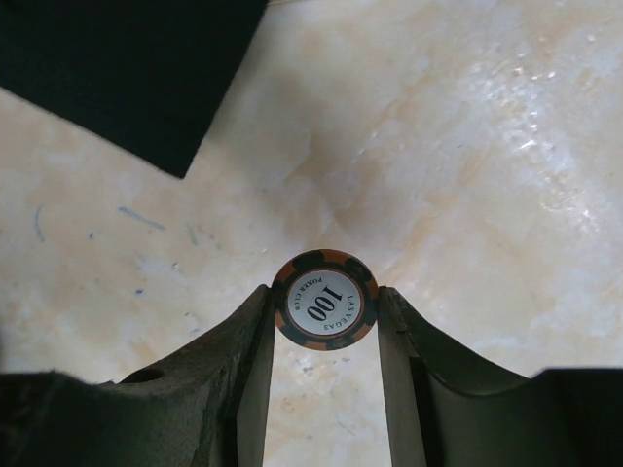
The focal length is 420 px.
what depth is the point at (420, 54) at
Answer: approximately 6.4 in
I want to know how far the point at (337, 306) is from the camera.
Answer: approximately 5.8 in
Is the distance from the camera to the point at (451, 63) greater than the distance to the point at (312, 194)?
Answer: no
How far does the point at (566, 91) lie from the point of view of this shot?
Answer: approximately 6.2 in
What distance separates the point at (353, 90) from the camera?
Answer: approximately 6.7 in
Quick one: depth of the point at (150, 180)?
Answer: approximately 7.8 in
